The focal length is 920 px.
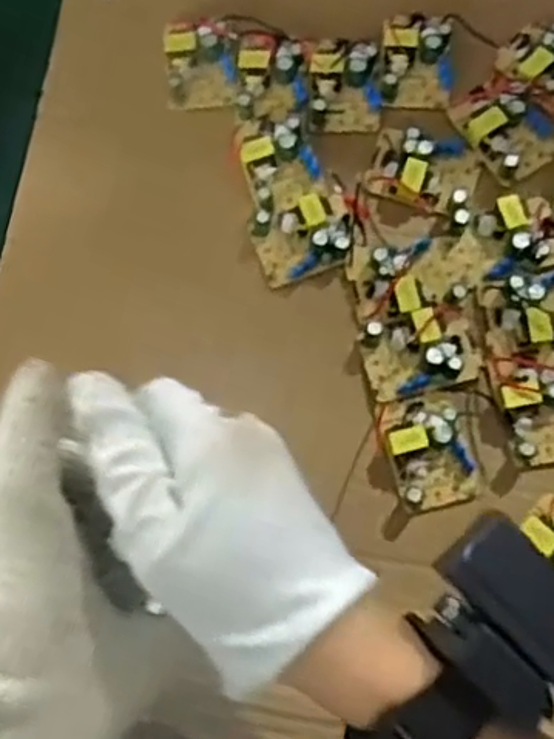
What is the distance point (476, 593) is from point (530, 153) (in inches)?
9.70

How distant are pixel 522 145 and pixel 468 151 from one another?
0.03 m

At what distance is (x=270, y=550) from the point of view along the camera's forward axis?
288mm

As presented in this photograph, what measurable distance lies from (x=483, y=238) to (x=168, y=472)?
21.8 centimetres

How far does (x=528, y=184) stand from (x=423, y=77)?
2.97 inches

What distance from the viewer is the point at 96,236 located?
1.403 ft

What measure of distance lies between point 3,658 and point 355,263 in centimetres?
23.5

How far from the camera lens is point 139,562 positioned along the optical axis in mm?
291

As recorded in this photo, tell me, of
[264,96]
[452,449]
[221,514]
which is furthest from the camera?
[264,96]

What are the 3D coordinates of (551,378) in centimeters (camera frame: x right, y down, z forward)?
(12.0, 0.4, 40.8)

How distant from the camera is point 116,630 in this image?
12.58 inches

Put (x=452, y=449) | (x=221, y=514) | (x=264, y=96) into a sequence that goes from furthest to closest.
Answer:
(x=264, y=96) > (x=452, y=449) > (x=221, y=514)

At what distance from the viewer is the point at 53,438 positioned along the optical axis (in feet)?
1.01

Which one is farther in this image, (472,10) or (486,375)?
(472,10)

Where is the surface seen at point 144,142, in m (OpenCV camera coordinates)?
(-0.066, -0.112, 0.446)

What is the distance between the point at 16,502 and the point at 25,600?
33mm

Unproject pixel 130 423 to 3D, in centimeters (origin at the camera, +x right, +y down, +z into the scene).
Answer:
(-4.9, 1.8, 30.5)

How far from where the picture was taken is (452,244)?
43.8cm

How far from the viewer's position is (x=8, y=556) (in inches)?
12.06

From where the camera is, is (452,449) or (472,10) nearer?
(452,449)

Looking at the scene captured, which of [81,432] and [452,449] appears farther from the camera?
[452,449]

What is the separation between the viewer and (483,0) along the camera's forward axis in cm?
47.3

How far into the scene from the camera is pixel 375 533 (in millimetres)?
410
